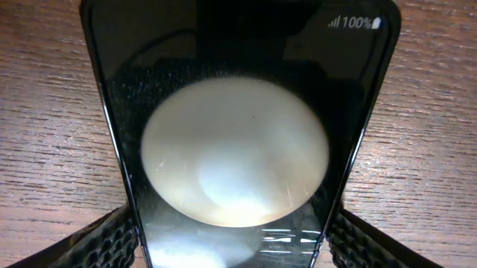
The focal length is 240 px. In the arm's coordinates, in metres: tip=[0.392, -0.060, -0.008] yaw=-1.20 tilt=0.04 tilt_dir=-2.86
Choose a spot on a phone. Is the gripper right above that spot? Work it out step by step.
Phone: at (314, 45)
Where the gripper would land: (236, 219)
Error right in the picture ≈ 0.019 m
Error up in the picture ≈ 0.066 m
Picture right, in the arm's axes = (cos(yaw), sin(yaw)) = (cos(-1.20), sin(-1.20)) = (0.362, -0.932)
Picture up, in the arm's axes = (-sin(yaw), cos(yaw)) = (0.932, 0.362)
Move = error right × picture right + error up × picture up = 0.019 × (0.362, -0.932) + 0.066 × (0.932, 0.362) = (0.068, 0.006) m
Target = tip + move = (0.392, -0.060) + (0.068, 0.006) = (0.460, -0.054) m
Length of the move = √(0.068² + 0.006²) = 0.068 m
Lined up (within 0.02 m)? 0.068 ≥ 0.02, so no
